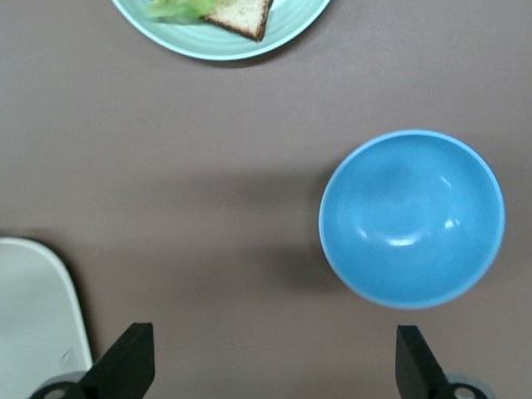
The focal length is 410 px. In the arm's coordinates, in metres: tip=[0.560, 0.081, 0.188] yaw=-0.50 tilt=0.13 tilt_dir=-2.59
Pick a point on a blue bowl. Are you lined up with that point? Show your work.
Blue bowl: at (411, 217)
Where the gripper would land: (305, 205)
Error right in the picture ≈ 0.088 m
Error up in the picture ≈ -0.007 m
Picture right, in the arm's axes = (cos(yaw), sin(yaw)) = (cos(-0.50), sin(-0.50)) = (0.878, -0.479)
Picture up, in the arm's axes = (-sin(yaw), cos(yaw)) = (0.479, 0.878)
Move = error right × picture right + error up × picture up = 0.088 × (0.878, -0.479) + (-0.007) × (0.479, 0.878) = (0.074, -0.048) m
Goal = tip + move = (0.560, 0.081) + (0.074, -0.048) = (0.634, 0.033) m
Length of the move = √(0.074² + (-0.048)²) = 0.088 m
Lined up (within 0.02 m)? 0.088 ≥ 0.02, so no
